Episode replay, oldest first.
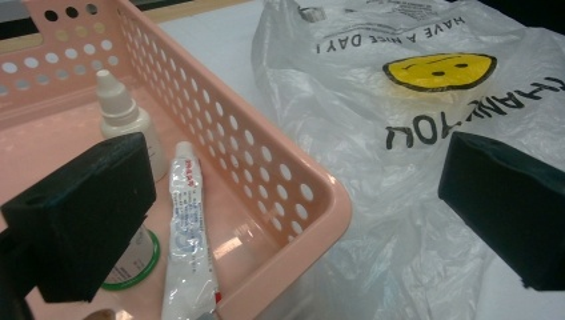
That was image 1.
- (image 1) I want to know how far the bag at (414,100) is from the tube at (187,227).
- Approximately 250 mm.
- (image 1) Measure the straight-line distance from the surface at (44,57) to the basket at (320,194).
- Approximately 271 mm.
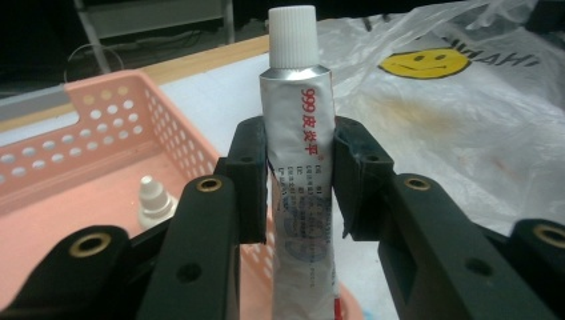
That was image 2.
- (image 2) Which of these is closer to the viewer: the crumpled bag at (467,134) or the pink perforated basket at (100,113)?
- The pink perforated basket.
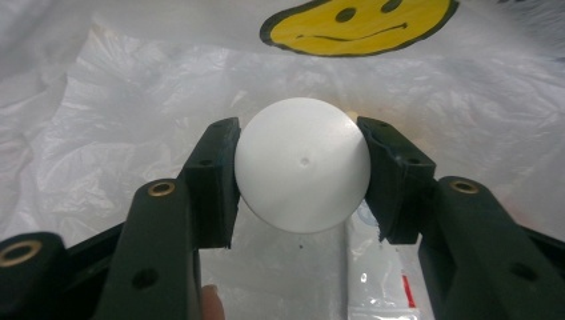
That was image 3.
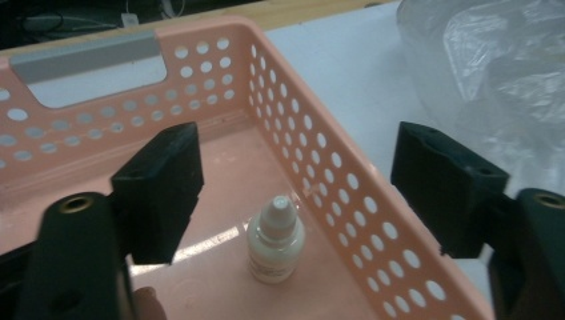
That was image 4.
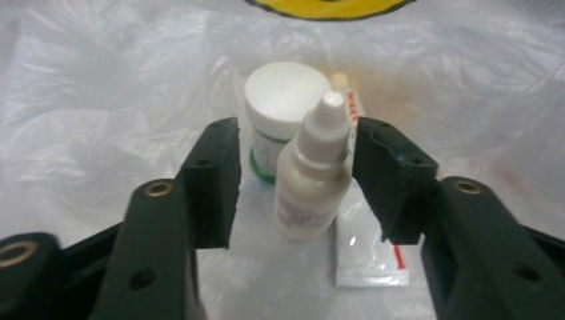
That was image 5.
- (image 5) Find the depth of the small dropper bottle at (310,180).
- Approximately 101 mm.
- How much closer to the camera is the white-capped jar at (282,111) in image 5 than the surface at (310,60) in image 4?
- 191 mm.
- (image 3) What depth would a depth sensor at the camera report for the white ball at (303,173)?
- Approximately 77 mm.
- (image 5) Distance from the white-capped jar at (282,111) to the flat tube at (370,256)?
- Approximately 80 mm.
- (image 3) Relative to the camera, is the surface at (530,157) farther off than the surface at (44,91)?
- No.
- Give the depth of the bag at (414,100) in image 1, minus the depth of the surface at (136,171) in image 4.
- 223 mm.
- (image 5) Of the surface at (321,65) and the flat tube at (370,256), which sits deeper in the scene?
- The surface at (321,65).
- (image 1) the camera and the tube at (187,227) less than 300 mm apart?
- Yes.
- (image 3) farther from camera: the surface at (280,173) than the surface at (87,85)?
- No.
